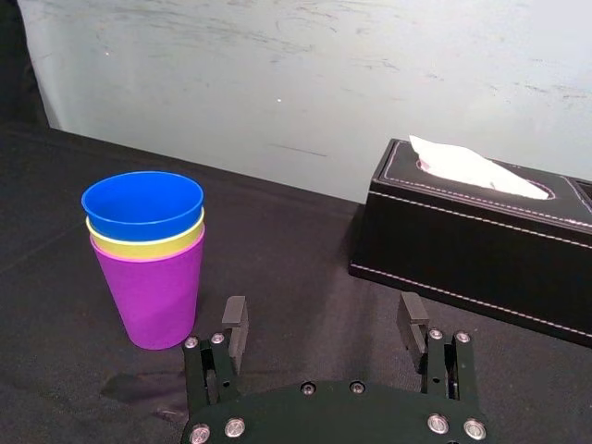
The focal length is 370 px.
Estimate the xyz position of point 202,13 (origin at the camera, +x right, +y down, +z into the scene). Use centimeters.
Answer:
(-18.0, -39.6, 66.7)

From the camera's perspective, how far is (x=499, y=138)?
0.601 metres

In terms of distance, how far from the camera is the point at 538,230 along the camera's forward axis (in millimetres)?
256

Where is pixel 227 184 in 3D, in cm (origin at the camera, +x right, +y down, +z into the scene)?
(-9.1, -5.5, 45.9)

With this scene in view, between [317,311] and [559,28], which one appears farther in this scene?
[559,28]

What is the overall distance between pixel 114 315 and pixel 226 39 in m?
0.585

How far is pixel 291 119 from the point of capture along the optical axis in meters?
0.705

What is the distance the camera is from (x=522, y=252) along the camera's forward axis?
267 millimetres

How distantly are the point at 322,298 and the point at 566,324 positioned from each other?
0.192m

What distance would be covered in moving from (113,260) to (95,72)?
0.800 meters

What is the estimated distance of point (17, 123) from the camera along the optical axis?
0.556 meters

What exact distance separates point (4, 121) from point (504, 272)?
70.3 centimetres

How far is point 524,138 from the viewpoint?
0.591 meters

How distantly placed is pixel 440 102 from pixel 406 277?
16.22 inches

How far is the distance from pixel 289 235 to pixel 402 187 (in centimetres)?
14.0

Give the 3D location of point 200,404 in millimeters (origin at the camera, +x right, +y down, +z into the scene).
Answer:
(-37, 67, 136)

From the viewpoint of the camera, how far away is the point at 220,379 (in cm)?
14.4

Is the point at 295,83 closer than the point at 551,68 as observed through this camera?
No

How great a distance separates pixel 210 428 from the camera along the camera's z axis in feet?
0.364

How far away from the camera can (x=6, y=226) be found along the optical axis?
335 mm

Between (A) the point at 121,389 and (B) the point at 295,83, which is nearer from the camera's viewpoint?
(A) the point at 121,389

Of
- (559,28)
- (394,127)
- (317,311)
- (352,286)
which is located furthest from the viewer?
(394,127)

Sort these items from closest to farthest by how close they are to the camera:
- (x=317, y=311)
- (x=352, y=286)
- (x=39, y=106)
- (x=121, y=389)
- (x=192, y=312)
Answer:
1. (x=121, y=389)
2. (x=192, y=312)
3. (x=317, y=311)
4. (x=352, y=286)
5. (x=39, y=106)
